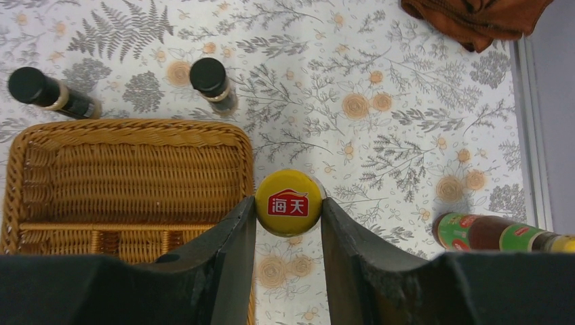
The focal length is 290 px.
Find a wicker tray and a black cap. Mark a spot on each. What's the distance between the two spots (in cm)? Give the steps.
Wicker tray: at (123, 185), depth: about 40.3 cm
Black cap: at (208, 79), depth: about 32.2 cm
Gap in the image plane: about 18.7 cm
Depth gap = 40.3 - 32.2 = 8.1 cm
Total distance = sqrt(gap in the image plane^2 + depth gap^2) = sqrt(18.7^2 + 8.1^2) = 20.4 cm
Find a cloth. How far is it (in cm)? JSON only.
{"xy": [476, 22], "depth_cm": 42.2}
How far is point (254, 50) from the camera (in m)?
0.44
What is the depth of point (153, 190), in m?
0.40
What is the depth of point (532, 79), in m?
0.44
